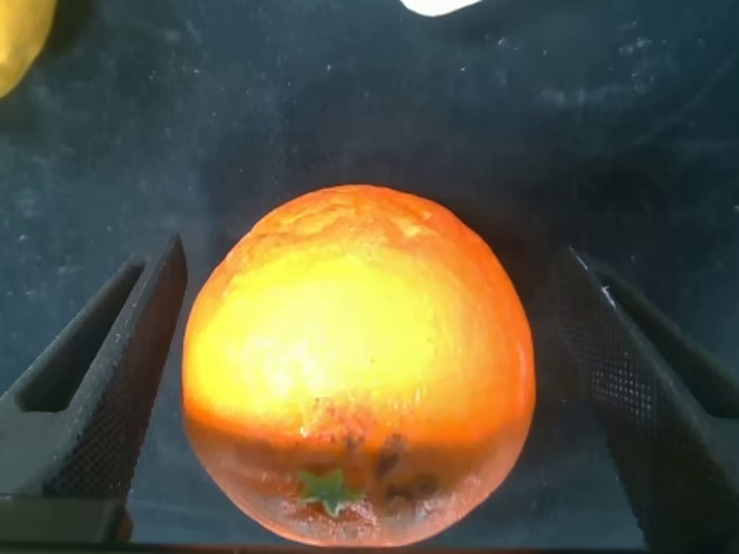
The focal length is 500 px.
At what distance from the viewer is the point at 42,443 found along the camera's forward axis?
73 millimetres

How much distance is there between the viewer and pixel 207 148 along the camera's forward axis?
0.120 m

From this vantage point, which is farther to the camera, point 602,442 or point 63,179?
point 602,442

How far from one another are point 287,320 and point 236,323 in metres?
0.010

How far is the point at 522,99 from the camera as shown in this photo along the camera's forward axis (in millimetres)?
114

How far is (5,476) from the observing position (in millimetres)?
68

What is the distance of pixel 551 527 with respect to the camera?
0.193 meters

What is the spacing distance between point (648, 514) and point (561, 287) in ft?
0.168

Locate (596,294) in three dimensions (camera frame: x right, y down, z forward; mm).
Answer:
(47, 4, 109)

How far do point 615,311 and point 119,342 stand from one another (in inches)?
3.83

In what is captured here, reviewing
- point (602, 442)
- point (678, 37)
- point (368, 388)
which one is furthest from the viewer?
point (602, 442)

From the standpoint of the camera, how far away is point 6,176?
123 mm

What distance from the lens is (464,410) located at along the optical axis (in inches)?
3.38

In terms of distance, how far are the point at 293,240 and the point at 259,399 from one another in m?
0.029

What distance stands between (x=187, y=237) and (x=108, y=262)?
0.026 meters

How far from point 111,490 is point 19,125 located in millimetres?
91

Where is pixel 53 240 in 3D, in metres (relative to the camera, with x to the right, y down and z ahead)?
(-0.089, -0.010, 0.133)

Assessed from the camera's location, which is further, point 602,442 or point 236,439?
point 602,442

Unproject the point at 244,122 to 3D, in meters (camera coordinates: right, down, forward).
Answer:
(-0.030, -0.037, 0.117)

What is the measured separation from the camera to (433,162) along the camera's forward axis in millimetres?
122

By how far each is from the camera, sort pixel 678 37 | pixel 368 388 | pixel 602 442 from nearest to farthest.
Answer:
pixel 368 388 < pixel 678 37 < pixel 602 442

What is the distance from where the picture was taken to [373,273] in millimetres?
86
